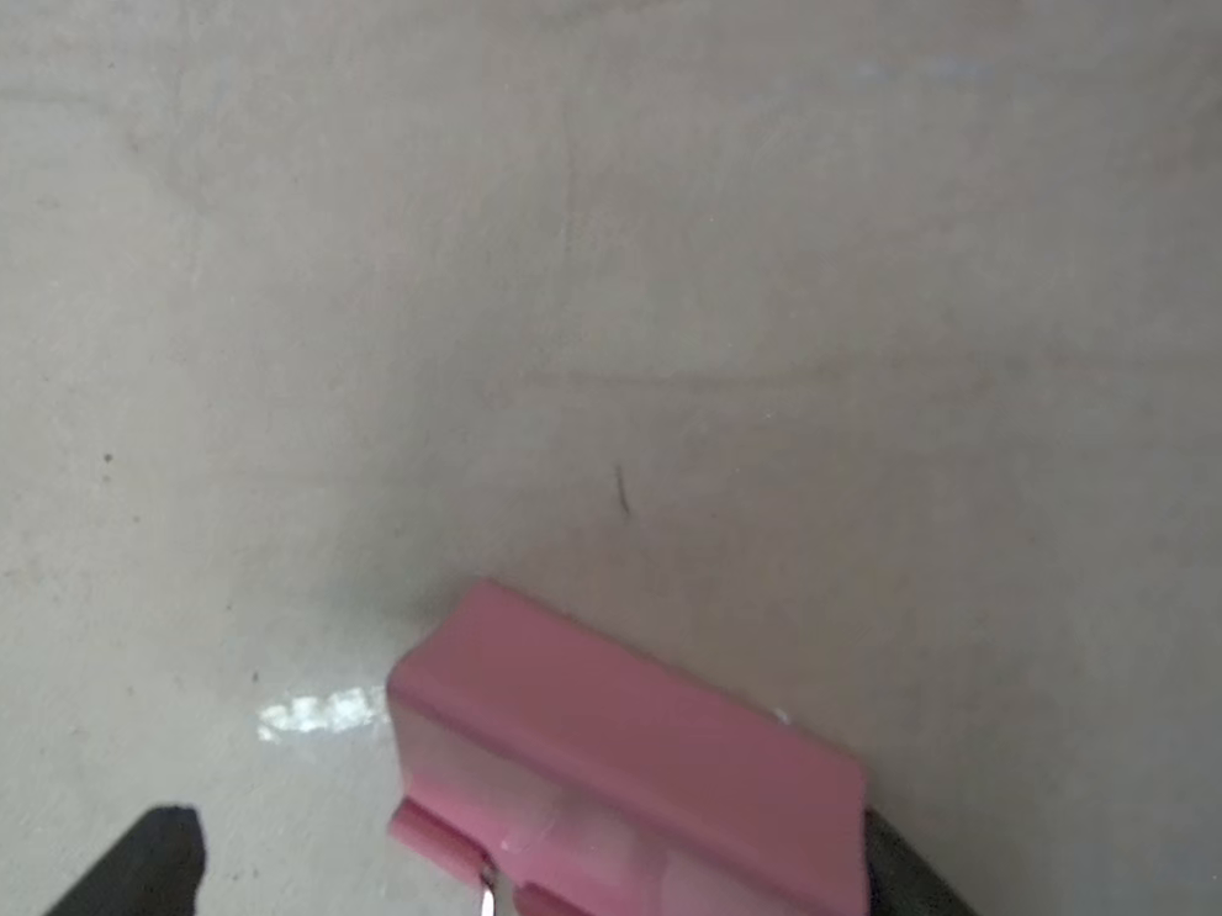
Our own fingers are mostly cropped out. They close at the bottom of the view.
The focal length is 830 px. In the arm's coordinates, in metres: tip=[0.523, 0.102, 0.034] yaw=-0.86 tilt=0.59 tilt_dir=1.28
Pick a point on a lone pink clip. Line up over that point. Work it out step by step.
Lone pink clip: pixel (631, 787)
Spot straight below the gripper: (527, 848)
Error right in the picture ≈ 0.013 m
Error up in the picture ≈ 0.011 m
Picture right, in the arm's axes = (cos(yaw), sin(yaw)) = (cos(-0.86), sin(-0.86)) = (0.652, -0.758)
Picture up, in the arm's axes = (-sin(yaw), cos(yaw)) = (0.758, 0.652)
Move = error right × picture right + error up × picture up = 0.013 × (0.652, -0.758) + 0.011 × (0.758, 0.652) = (0.017, -0.003) m
New position = tip + move = (0.523, 0.102) + (0.017, -0.003) = (0.540, 0.099) m
Length of the move = √(0.017² + (-0.003)²) = 0.017 m
Lined up before moving (within 0.02 m)? 0.017 < 0.02, so yes
